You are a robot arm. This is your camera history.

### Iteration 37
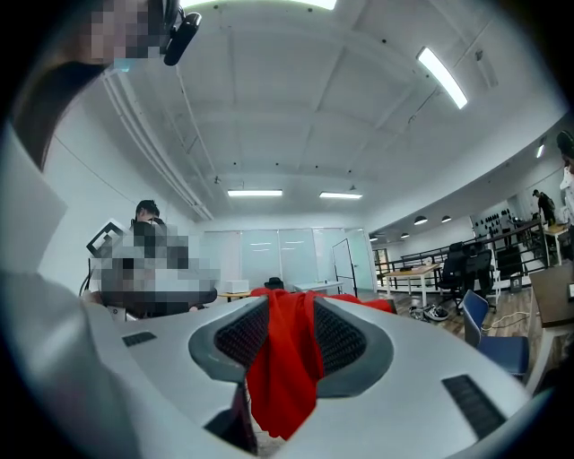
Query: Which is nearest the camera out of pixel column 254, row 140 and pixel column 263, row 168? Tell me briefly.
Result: Pixel column 254, row 140, I think.
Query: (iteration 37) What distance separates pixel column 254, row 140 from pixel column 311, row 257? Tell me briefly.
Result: Straight line: 3.59 m.

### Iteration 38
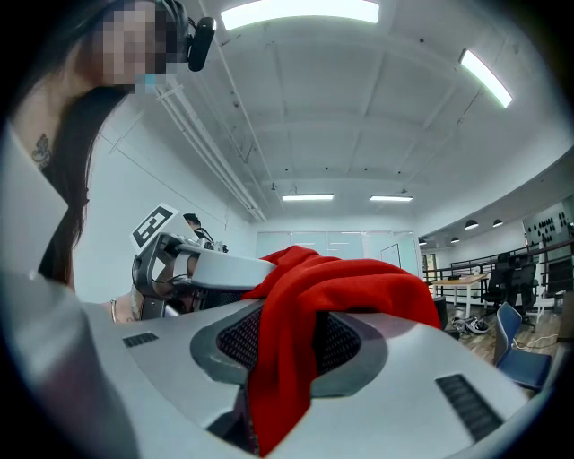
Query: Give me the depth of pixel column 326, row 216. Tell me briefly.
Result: That's 4.44 m.
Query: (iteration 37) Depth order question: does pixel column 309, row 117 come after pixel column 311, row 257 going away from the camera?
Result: No.
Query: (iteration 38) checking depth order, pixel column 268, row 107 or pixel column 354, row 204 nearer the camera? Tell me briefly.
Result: The closer one is pixel column 268, row 107.
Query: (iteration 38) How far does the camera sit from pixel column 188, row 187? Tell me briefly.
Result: Looks like 2.00 m.
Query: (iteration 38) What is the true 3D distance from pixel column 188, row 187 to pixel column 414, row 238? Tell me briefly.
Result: Roughly 6.64 m in a straight line.
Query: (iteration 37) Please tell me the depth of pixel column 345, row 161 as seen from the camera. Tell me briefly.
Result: The depth is 3.44 m.
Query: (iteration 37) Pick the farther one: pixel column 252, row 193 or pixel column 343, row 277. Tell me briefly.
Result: Farther: pixel column 343, row 277
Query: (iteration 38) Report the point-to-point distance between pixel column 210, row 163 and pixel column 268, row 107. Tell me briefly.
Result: They're about 1.50 m apart.
